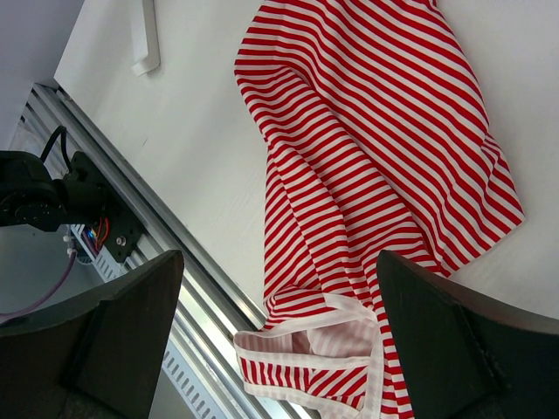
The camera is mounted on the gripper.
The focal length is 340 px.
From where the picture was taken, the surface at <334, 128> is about 12 inches away.
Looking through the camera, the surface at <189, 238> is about 17 inches away.
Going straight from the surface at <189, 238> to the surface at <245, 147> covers 5 inches.
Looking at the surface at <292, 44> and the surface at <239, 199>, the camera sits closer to the surface at <292, 44>.
